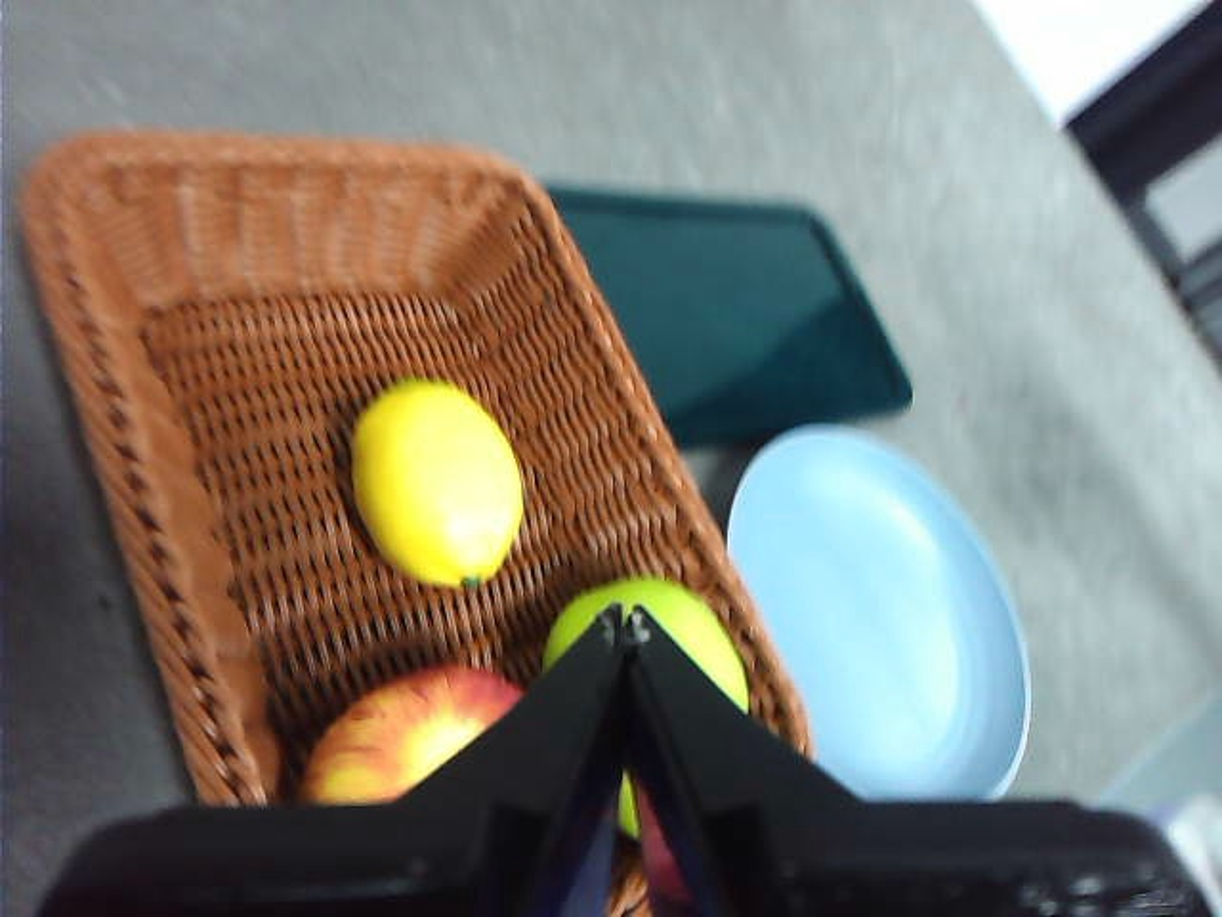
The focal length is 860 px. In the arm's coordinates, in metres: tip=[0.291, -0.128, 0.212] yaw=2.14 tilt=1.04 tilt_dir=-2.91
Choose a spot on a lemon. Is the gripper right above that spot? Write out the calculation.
Lemon: pixel (436, 480)
Going straight down, the gripper lands at: (321, 850)
Gap right in the picture: about 0.002 m
Gap up in the picture: about 0.103 m
Picture right, in the arm's axes = (cos(yaw), sin(yaw)) = (cos(2.14), sin(2.14)) = (-0.539, 0.842)
Picture up, in the arm's axes = (-sin(yaw), cos(yaw)) = (-0.842, -0.539)
Move = gap right * picture right + gap up * picture up = 0.002 * (-0.539, 0.842) + 0.103 * (-0.842, -0.539) = (-0.088, -0.054) m
Target = tip + move = (0.291, -0.128) + (-0.088, -0.054) = (0.203, -0.182) m
Distance to move = sqrt((-0.088)^2 + (-0.054)^2) = 0.103 m
Lined up (within 0.02 m)? 0.103 >= 0.02, so no
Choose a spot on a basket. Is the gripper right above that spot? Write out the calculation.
Basket: pixel (115, 409)
Going straight down, the gripper lands at: (321, 850)
Gap right in the picture: about -0.091 m
Gap up in the picture: about 0.097 m
Picture right, in the arm's axes = (cos(yaw), sin(yaw)) = (cos(2.14), sin(2.14)) = (-0.539, 0.842)
Picture up, in the arm's axes = (-sin(yaw), cos(yaw)) = (-0.842, -0.539)
Move = gap right * picture right + gap up * picture up = -0.091 * (-0.539, 0.842) + 0.097 * (-0.842, -0.539) = (-0.033, -0.129) m
Target = tip + move = (0.291, -0.128) + (-0.033, -0.129) = (0.258, -0.257) m
Distance to move = sqrt((-0.033)^2 + (-0.129)^2) = 0.133 m
Lined up (within 0.02 m)? 0.133 >= 0.02, so no
